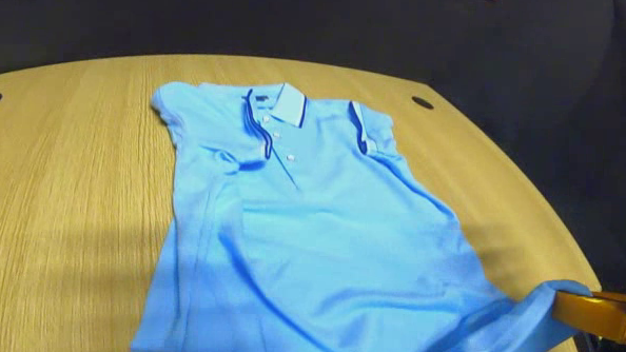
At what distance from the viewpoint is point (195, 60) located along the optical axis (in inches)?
23.41

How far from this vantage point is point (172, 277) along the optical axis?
0.23 metres

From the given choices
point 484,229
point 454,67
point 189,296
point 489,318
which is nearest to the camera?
point 189,296

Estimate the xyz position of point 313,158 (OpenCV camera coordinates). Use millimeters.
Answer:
(1, -24, 402)

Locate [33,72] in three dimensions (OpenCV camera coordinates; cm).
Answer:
(-50.3, -27.0, 45.9)

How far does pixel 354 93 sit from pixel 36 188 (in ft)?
1.81

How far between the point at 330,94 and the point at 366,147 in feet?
0.66

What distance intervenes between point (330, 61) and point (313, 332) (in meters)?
0.67

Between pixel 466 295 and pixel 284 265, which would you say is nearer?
pixel 284 265

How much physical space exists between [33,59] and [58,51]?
58 millimetres

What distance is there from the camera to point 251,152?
0.35 metres

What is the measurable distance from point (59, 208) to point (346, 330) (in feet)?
0.93

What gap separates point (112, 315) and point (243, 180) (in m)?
0.19

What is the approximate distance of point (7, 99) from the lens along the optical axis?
0.37 metres

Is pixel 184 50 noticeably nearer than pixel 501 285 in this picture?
No

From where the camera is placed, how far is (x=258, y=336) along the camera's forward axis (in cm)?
20.9

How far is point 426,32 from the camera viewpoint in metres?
0.72

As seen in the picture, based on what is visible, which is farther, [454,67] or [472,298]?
[454,67]

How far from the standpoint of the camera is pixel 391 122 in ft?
1.75

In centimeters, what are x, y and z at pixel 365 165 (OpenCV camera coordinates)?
(6.6, -1.6, 42.1)

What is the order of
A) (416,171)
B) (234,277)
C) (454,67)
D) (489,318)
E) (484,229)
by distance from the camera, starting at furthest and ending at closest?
(454,67), (416,171), (484,229), (489,318), (234,277)

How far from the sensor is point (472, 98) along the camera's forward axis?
3.033ft

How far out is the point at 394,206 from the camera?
1.222ft
